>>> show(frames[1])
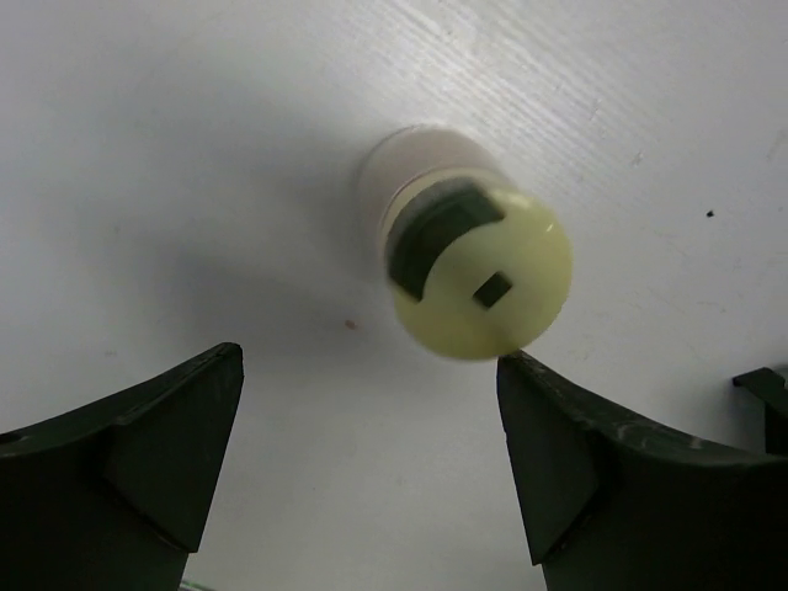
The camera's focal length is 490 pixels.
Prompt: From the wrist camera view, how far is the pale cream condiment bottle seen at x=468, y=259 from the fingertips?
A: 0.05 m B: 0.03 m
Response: A

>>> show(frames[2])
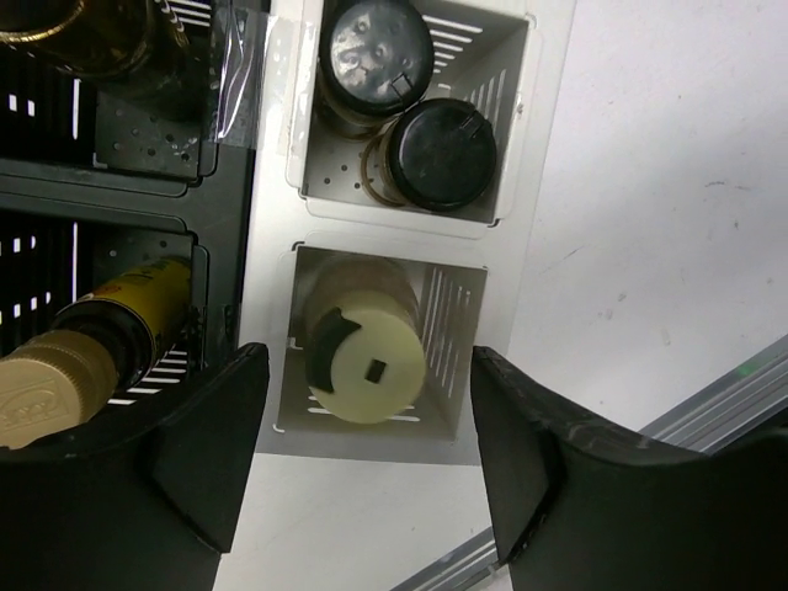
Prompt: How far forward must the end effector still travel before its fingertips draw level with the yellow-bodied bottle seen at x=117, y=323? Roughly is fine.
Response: 0.02 m

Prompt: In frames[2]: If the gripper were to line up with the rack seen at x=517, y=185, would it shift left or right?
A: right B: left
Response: A

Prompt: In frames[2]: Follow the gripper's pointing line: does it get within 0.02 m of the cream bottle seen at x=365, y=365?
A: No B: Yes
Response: A

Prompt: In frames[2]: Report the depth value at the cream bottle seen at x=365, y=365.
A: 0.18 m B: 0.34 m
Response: A

